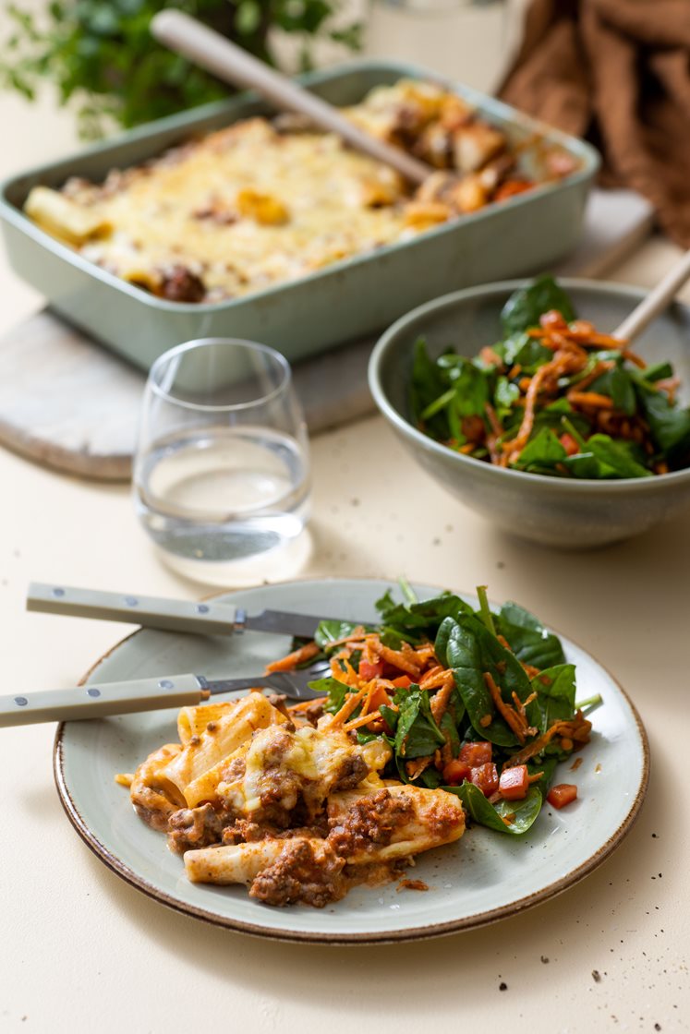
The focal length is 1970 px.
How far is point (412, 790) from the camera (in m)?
0.83
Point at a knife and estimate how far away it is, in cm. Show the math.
Position in the image: (166, 611)
Edges: (28, 596), (326, 619)
Size in the image = sqrt((326 - 28)^2 + (619 - 596)^2) = 299 px
Real size ≈ 14.2 cm
Distance from the camera = focal length * real size / size in the image = 1970 * 14.2 / 299 = 93.6 cm
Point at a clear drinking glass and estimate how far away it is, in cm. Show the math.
Position in the image: (224, 462)
Edges: (210, 338), (237, 584)
Size in the image = sqrt((237 - 210)^2 + (584 - 338)^2) = 247 px
Real size ≈ 13.3 cm
Distance from the camera = focal length * real size / size in the image = 1970 * 13.3 / 247 = 106.1 cm
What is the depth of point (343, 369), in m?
1.23
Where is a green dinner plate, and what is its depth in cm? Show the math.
Position in the image: (365, 910)
Edges: (54, 757), (626, 832)
Size in the image = sqrt((626 - 54)^2 + (832 - 757)^2) = 577 px
Real size ≈ 24.4 cm
Distance from the camera = focal length * real size / size in the image = 1970 * 24.4 / 577 = 83.3 cm
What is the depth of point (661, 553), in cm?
106.4
